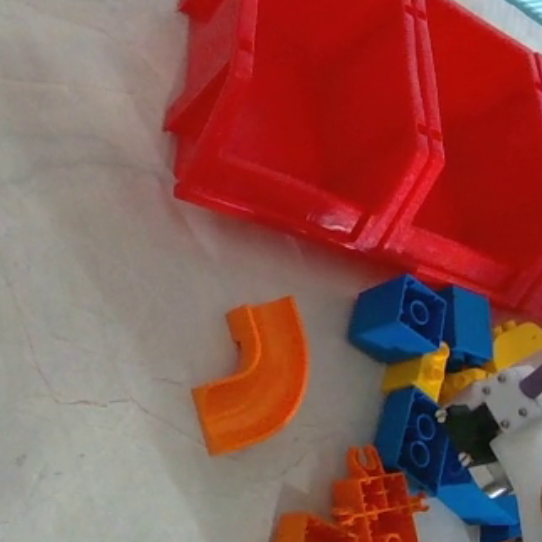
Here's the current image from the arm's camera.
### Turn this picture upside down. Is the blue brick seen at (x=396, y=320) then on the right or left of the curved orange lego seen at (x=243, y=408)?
left

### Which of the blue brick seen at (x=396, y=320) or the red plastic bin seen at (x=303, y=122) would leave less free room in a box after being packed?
the red plastic bin

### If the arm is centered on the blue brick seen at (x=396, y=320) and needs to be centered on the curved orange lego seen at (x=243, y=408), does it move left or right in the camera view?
left

